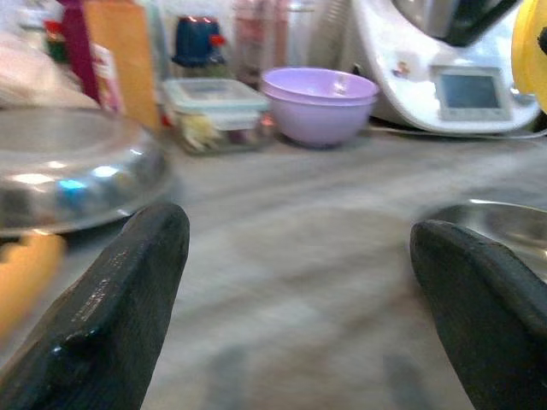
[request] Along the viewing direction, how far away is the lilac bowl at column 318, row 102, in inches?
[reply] 15.0 inches
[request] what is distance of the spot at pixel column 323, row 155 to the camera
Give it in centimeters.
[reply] 41.4 centimeters
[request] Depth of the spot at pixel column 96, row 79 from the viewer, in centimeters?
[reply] 34.6 centimeters
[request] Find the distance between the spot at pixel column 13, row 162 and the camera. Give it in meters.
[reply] 0.225 meters
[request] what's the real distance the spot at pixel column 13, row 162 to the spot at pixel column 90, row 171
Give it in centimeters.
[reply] 4.6 centimeters
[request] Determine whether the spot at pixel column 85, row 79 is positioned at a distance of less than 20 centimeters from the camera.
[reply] No
